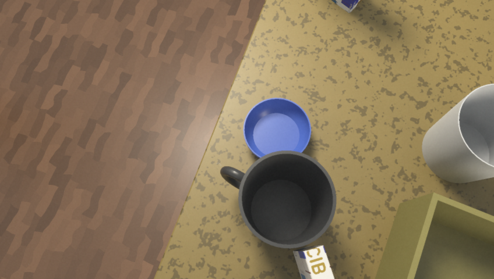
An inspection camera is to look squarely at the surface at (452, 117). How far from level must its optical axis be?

2°

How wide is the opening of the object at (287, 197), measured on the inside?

8.4 centimeters

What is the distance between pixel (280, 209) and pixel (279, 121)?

11.2 centimeters

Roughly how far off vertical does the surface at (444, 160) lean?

3°

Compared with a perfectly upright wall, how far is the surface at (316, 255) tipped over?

90°

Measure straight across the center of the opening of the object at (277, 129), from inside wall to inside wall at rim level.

7.9 centimeters

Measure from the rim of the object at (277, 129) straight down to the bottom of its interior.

2.4 centimeters

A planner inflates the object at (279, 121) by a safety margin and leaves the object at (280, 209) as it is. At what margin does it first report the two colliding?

1.2 centimeters

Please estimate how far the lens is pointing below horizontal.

74°

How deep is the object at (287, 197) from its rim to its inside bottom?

11.1 centimeters

